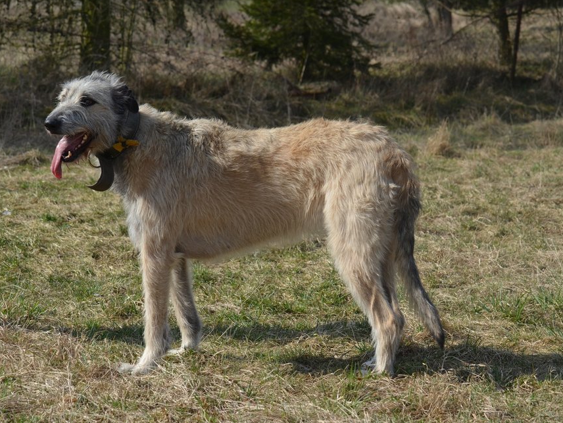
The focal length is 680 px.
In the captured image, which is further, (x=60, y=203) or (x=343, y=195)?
(x=60, y=203)

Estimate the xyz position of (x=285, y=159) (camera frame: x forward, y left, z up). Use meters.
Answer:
(4.38, -0.03, 0.33)

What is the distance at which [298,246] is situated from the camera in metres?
6.53

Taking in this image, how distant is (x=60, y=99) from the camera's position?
445 centimetres

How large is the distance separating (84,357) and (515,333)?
9.66ft

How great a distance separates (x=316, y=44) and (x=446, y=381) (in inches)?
433

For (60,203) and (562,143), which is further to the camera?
(562,143)

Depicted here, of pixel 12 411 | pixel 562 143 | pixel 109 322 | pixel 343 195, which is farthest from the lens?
pixel 562 143

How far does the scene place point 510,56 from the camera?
16.0m

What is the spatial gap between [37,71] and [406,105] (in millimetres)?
7149

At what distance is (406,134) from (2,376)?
9079 millimetres

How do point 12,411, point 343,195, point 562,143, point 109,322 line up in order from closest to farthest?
point 12,411, point 343,195, point 109,322, point 562,143

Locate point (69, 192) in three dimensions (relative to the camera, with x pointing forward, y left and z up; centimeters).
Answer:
(820, 258, 24)

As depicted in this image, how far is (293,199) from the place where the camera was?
4.34 meters

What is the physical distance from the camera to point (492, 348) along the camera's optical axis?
460cm

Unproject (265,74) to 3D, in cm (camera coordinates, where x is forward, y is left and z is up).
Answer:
(1341, 32, 270)

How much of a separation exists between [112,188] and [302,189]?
1.30 metres

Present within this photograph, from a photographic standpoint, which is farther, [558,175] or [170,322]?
[558,175]

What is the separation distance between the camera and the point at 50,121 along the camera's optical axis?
4.13m

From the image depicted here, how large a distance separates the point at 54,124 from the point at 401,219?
2229mm

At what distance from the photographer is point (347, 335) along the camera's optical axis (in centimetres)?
489

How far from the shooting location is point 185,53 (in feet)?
42.9

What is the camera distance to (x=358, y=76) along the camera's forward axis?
1471 centimetres
